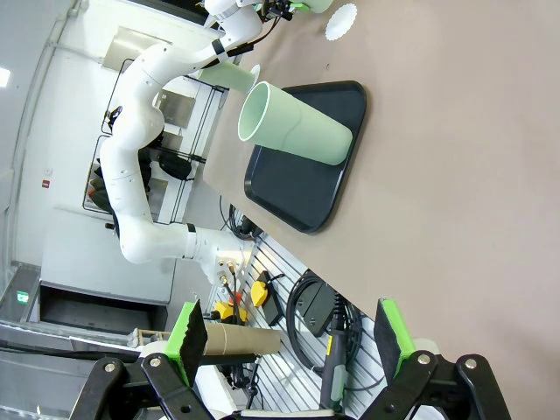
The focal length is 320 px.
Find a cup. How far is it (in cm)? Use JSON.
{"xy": [276, 122], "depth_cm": 39.1}
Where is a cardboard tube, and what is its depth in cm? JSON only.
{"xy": [228, 339], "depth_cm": 69.0}
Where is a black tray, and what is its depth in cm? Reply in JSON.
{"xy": [296, 187], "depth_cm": 57.9}
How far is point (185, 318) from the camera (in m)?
0.121
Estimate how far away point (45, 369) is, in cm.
247.3
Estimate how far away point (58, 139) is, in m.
3.373
